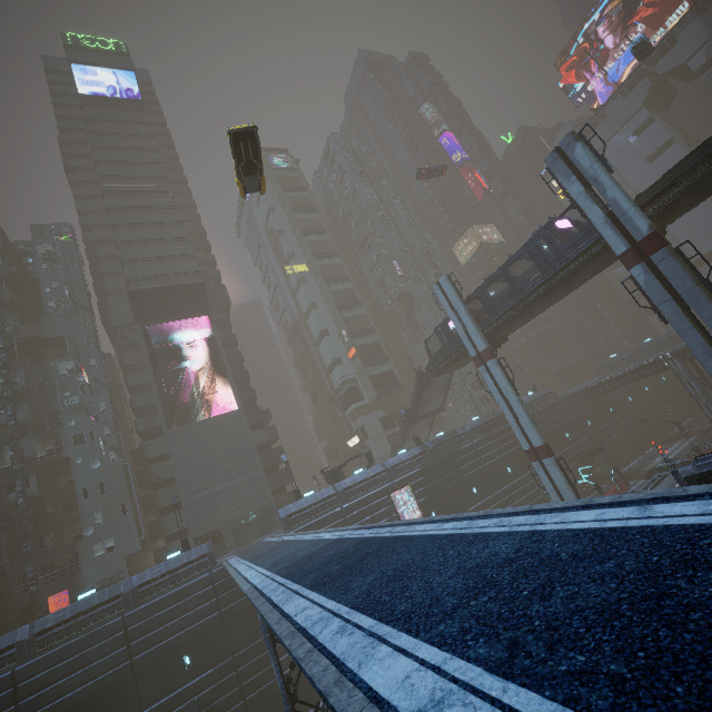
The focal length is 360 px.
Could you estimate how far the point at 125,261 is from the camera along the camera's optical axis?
4606cm

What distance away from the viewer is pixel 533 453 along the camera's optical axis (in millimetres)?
29500

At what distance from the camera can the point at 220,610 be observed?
27812 mm

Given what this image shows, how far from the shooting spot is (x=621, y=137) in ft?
241

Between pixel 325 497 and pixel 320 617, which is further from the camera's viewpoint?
pixel 325 497

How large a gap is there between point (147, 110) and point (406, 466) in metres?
78.6

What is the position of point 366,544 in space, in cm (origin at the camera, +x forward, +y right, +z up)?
(1066, 32, -564)

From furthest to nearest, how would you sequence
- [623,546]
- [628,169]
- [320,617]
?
[628,169] > [320,617] > [623,546]

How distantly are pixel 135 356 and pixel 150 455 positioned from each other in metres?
13.4

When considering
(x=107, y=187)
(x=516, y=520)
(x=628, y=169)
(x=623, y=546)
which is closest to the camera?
(x=623, y=546)

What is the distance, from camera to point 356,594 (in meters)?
6.61

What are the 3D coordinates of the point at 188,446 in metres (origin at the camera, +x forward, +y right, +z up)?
(41.75, -19.64, -10.63)

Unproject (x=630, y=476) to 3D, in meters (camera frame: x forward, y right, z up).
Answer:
(45.28, 34.88, -15.35)

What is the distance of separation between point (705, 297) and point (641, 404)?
4894 centimetres

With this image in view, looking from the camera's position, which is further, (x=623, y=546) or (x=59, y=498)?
(x=59, y=498)

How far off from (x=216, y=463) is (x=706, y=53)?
102 meters

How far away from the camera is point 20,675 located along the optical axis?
2259cm

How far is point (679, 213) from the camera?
2195 centimetres

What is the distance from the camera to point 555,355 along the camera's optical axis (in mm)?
78688

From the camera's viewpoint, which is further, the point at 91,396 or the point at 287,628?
the point at 91,396

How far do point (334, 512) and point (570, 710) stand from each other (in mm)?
33695

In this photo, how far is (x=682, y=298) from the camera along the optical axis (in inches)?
757

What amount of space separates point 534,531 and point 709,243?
8990cm
